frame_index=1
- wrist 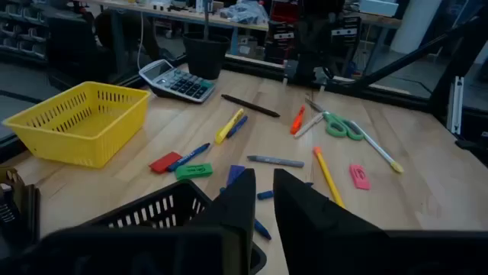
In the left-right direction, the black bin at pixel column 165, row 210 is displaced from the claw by 3.5 inches left.
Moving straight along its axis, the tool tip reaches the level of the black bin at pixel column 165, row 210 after 4.1 inches.
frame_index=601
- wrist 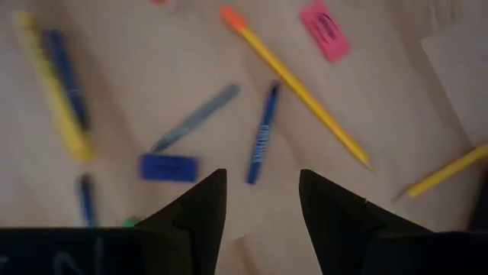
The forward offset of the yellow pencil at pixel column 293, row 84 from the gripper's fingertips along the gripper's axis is 4.4 inches.
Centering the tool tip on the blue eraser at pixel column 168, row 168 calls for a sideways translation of 2.9 inches left.
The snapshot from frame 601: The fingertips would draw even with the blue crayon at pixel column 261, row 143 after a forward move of 3.7 inches.
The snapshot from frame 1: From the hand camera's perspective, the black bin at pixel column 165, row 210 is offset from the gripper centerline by 3.6 inches down.
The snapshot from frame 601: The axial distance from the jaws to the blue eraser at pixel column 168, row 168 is 3.4 inches.
